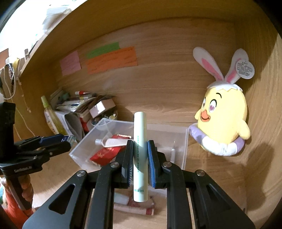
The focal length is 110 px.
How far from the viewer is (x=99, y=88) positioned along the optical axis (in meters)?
0.401

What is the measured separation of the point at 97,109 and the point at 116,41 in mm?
242

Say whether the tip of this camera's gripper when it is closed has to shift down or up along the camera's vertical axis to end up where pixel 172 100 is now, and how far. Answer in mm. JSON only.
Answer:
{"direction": "up", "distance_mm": 89}

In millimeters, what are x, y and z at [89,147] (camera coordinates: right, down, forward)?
(-142, 88, 280)

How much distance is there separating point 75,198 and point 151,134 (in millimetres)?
263

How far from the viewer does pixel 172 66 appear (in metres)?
0.281

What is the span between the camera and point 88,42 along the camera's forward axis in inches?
11.63

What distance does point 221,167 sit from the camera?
19.4 cm

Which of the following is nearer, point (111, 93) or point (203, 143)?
point (203, 143)

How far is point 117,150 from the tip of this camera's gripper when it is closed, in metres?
0.161

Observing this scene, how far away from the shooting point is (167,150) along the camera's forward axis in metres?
0.287

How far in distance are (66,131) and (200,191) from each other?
0.477 meters

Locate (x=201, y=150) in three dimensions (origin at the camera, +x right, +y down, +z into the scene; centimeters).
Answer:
(17.2, 9.4, 25.7)

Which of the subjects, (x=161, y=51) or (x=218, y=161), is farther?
(x=161, y=51)

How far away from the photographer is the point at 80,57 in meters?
0.340

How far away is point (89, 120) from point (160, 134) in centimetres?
27.2

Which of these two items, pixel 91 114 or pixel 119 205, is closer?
pixel 119 205

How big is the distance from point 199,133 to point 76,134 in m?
0.399

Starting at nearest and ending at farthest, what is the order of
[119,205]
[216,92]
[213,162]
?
[119,205] < [216,92] < [213,162]

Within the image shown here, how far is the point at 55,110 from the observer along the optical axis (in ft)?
1.119

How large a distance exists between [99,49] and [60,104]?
0.284 m

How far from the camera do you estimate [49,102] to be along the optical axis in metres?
0.364

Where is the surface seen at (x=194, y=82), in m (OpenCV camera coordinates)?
(0.167, -0.104, 0.282)

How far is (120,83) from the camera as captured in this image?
1.192 feet

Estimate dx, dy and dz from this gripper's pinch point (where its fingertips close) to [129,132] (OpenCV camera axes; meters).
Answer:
(-0.030, 0.011, 0.194)

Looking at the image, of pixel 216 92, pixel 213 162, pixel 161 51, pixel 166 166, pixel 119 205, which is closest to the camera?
pixel 166 166

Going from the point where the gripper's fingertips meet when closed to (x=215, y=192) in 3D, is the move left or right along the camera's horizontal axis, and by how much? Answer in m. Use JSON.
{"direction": "right", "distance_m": 0.049}
